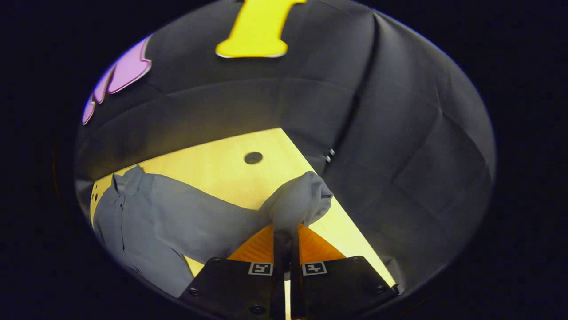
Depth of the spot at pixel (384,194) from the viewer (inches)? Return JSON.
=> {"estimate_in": 17.0}
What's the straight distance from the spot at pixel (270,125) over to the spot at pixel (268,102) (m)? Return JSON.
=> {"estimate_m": 0.106}
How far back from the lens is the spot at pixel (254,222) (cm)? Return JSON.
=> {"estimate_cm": 19.8}
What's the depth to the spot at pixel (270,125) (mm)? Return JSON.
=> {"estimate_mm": 491}
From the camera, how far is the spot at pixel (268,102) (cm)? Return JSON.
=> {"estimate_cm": 40.1}
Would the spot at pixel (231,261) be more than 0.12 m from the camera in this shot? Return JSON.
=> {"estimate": false}
